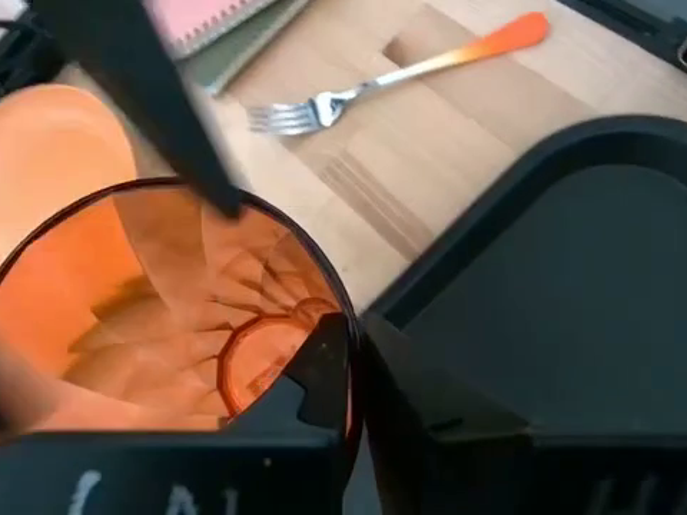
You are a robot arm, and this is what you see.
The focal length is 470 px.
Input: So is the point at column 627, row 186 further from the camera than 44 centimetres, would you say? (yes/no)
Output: No
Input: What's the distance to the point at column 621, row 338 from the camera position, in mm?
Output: Around 251 millimetres
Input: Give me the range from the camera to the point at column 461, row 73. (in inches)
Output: Around 12.2 inches
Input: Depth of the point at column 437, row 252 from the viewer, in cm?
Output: Around 27.0 centimetres
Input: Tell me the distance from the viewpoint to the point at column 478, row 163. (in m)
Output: Around 0.294 metres
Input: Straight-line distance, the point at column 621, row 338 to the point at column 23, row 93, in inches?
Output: Around 19.2 inches
